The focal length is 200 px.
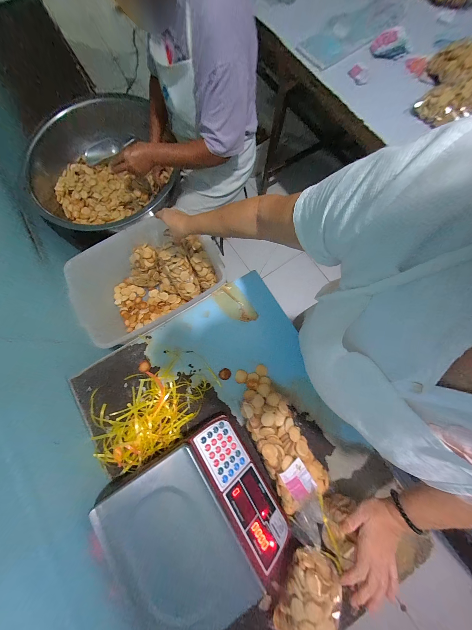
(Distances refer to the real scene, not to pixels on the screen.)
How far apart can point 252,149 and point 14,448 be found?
1.129 metres

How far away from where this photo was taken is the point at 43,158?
91.0cm

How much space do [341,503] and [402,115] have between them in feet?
3.882

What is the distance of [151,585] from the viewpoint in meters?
0.390

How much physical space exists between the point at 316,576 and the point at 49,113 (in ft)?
5.545

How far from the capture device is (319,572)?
41.1cm

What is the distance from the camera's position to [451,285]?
0.156 m

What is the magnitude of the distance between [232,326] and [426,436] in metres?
0.428

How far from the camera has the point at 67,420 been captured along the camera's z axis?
0.524m

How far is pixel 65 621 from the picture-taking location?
33.2 centimetres

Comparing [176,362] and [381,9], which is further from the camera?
[381,9]

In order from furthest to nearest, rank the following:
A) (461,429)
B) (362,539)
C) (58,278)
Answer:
(58,278) → (362,539) → (461,429)

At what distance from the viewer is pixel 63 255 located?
2.479ft

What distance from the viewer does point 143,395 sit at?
53.7cm

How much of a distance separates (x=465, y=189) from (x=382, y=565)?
59.7 cm

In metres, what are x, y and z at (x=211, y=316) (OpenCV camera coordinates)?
(-0.069, 0.004, 0.574)

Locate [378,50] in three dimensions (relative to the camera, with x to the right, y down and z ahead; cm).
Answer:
(51.5, -95.5, 74.0)

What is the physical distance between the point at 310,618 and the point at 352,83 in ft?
5.062

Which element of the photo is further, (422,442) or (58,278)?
(58,278)

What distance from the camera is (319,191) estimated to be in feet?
0.816

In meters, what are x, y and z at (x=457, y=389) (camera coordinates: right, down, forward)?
(0.197, 0.067, 0.182)

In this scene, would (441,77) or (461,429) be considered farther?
(441,77)

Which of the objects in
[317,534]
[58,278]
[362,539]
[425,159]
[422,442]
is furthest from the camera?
[58,278]
